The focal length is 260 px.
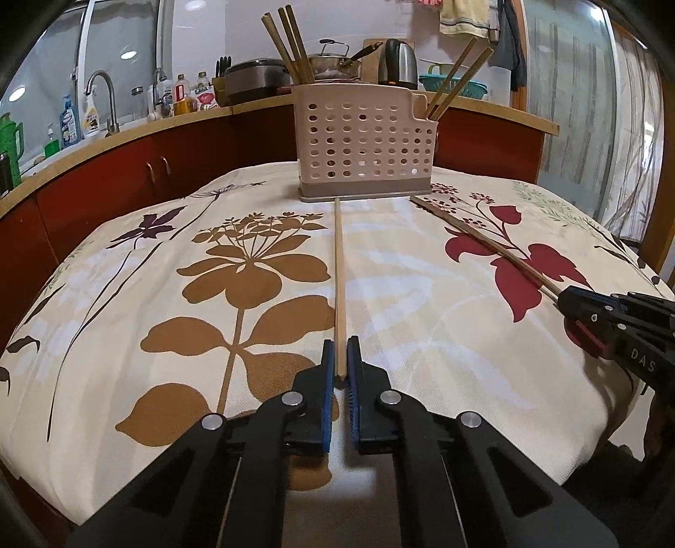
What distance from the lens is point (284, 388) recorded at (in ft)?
0.384

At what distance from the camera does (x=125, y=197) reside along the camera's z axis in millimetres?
514

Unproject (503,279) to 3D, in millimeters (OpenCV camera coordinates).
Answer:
(133, -3, 179)

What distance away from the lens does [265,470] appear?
45mm

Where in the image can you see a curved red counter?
[127, 169]

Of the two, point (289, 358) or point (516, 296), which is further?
point (516, 296)

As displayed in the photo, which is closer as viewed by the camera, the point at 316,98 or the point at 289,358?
the point at 289,358

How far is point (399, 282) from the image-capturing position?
7.07 inches

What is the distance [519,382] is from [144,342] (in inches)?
9.05

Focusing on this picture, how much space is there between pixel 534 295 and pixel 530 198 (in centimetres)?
34.1

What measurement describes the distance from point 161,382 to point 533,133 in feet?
2.981

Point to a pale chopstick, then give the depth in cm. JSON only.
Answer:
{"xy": [338, 270], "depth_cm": 18.9}

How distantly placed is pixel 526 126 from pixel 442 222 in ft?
2.018

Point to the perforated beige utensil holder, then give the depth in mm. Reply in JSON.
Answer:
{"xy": [363, 148], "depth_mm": 277}

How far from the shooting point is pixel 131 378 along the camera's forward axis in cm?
11.1

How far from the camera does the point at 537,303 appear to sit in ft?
0.511

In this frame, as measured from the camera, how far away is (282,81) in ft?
2.877

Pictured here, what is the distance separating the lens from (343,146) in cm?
27.3

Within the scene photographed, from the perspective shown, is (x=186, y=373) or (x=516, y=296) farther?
(x=516, y=296)

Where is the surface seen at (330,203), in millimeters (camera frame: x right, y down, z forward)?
(-10, -97, 304)
